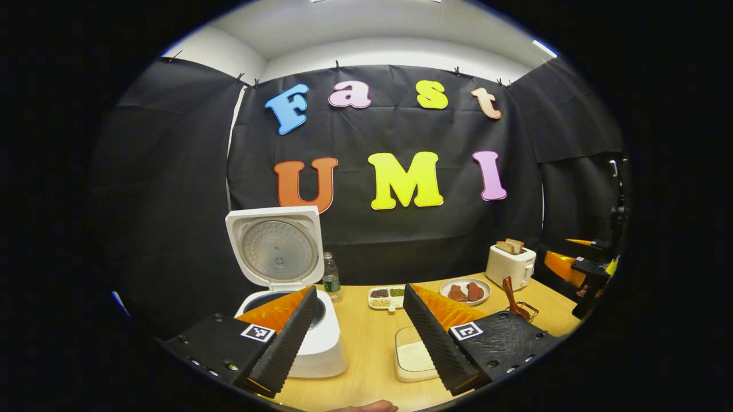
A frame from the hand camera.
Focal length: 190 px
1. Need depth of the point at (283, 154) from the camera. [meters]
Close to 0.793 m.
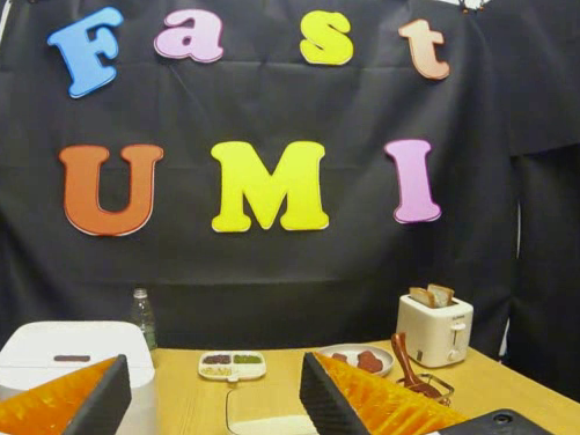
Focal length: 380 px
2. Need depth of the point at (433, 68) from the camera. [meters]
Close to 1.074 m.
